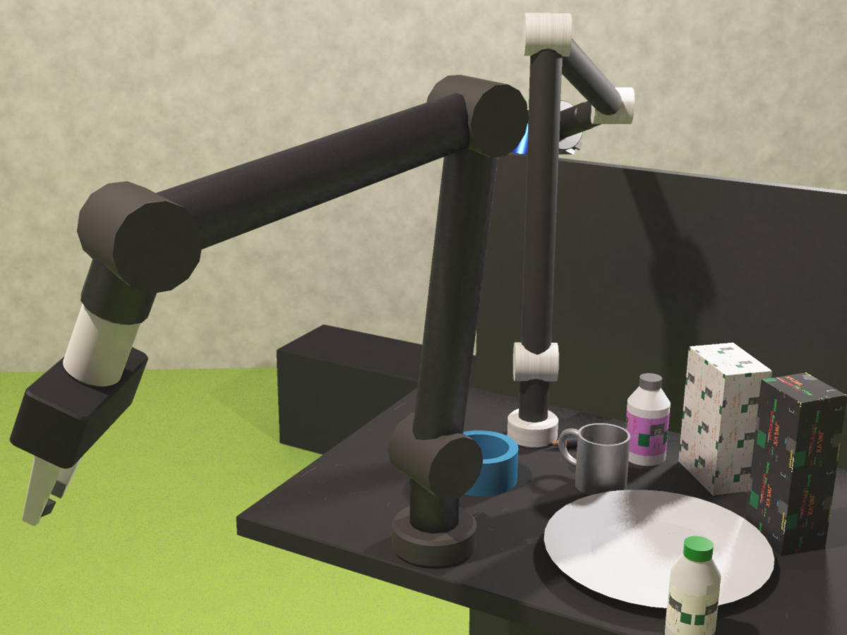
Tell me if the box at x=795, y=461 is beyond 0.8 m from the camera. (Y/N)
Y
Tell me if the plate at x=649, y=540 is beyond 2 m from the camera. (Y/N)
N
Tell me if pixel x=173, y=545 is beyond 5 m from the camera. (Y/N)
N
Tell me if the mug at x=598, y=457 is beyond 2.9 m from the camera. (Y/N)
N
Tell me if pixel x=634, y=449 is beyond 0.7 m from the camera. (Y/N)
Y
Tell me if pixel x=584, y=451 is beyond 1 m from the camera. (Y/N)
Y
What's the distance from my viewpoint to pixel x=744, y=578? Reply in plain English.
Around 1.31 m.
